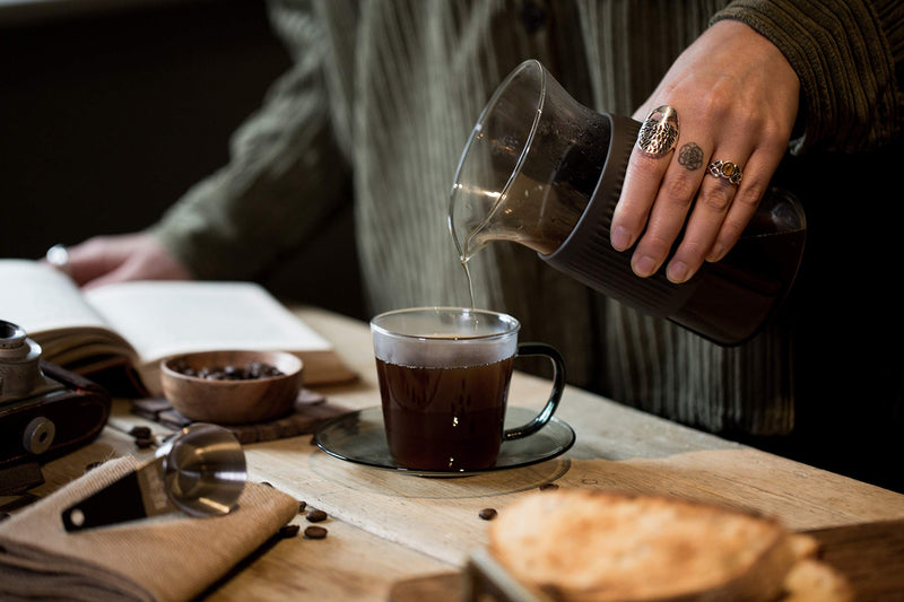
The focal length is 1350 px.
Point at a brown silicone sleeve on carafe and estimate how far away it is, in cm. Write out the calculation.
Location: (597, 243)
Opposite edges: (603, 114), (626, 304)
Apparent size = sqrt((626 - 603)**2 + (304 - 114)**2) = 191 px
True size ~ 9.8 cm
Distance from the camera = focal length * true size / apparent size = 1350 * 9.8 / 191 = 69.3 cm
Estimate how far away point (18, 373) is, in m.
0.701
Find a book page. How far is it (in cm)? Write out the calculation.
Location: (200, 317)
Opposite edges: (85, 297), (331, 347)
Apparent size = sqrt((331 - 85)**2 + (347 - 297)**2) = 251 px
True size ~ 17.9 cm
Distance from the camera = focal length * true size / apparent size = 1350 * 17.9 / 251 = 96.3 cm
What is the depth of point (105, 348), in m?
0.827
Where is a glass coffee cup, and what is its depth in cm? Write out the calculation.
Location: (452, 384)
Opposite edges: (391, 312), (500, 445)
Apparent size = sqrt((500 - 391)**2 + (445 - 312)**2) = 172 px
True size ~ 8.8 cm
Distance from the camera = focal length * true size / apparent size = 1350 * 8.8 / 172 = 69.1 cm
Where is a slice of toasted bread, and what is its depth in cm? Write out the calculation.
Location: (641, 548)
Opposite edges: (489, 537), (794, 559)
Apparent size = sqrt((794 - 489)**2 + (559 - 537)**2) = 306 px
True size ~ 12.2 cm
Distance from the camera = focal length * true size / apparent size = 1350 * 12.2 / 306 = 53.8 cm
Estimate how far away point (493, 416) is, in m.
0.697
